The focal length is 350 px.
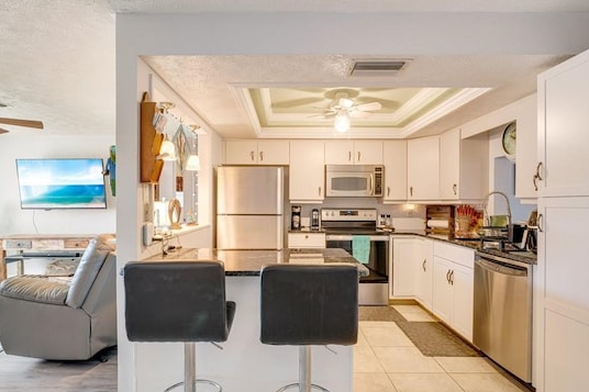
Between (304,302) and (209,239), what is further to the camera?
(209,239)

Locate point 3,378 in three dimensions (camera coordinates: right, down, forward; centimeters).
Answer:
(-208, 131, 240)

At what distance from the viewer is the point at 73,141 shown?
5.41 metres

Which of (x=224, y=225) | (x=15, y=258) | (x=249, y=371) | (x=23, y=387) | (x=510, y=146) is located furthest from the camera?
(x=15, y=258)

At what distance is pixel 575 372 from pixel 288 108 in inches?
129

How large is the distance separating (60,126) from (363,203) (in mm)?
4349

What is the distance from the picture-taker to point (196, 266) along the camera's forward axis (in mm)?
1505

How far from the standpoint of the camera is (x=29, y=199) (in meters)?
5.22

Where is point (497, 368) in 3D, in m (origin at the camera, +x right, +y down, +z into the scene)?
(1.56, 1.33, 2.66)

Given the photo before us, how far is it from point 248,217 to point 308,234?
2.65 feet

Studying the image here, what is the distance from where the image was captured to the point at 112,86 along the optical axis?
10.4 ft

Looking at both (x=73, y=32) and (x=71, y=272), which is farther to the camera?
(x=71, y=272)

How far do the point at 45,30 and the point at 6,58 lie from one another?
74 centimetres

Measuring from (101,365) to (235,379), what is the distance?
4.60 ft

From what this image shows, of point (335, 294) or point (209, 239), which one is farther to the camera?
point (209, 239)

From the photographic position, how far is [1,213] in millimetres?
5323

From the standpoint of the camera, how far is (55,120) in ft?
14.6

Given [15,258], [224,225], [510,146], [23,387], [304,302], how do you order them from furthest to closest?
[15,258] → [224,225] → [510,146] → [23,387] → [304,302]

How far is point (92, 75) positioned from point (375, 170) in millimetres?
3291

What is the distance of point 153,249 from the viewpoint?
7.08ft

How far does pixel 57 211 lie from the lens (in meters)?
5.36

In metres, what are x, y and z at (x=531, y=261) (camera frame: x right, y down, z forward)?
(1.53, 0.43, 2.28)

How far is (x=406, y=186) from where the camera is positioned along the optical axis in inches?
181
